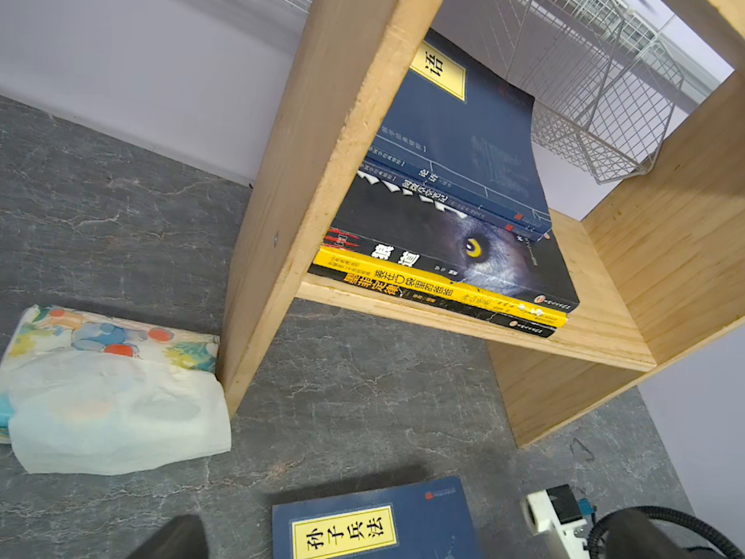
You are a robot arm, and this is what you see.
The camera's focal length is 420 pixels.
### If the image were flipped top-to-bottom, would the yellow title label seen at x=344, y=536 lie to the right or left of the white floral soft packet seen at x=98, y=393?
right

### Which way should the gripper drift, left or right, to steer clear of the white floral soft packet seen at x=98, y=393?
right

### Holding the gripper still, which way must the yellow title label seen at x=344, y=536 be shifted, right or left as the camera sees it, to end up at the gripper?
right

